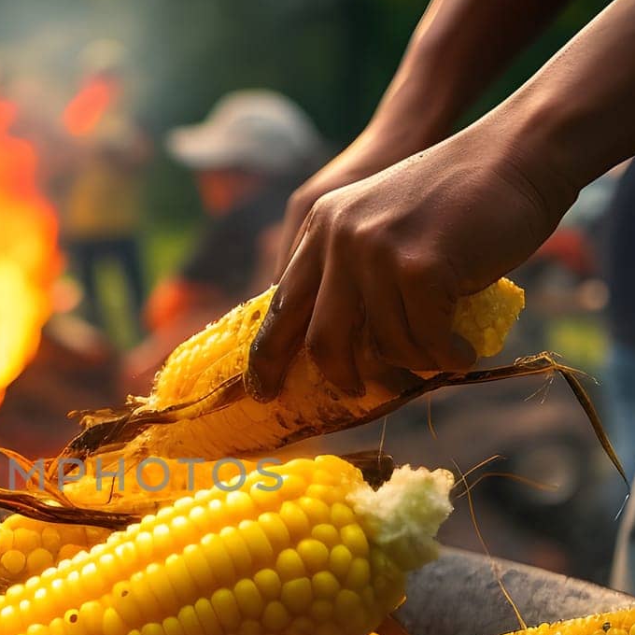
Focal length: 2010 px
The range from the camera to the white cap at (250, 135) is 10 ft.
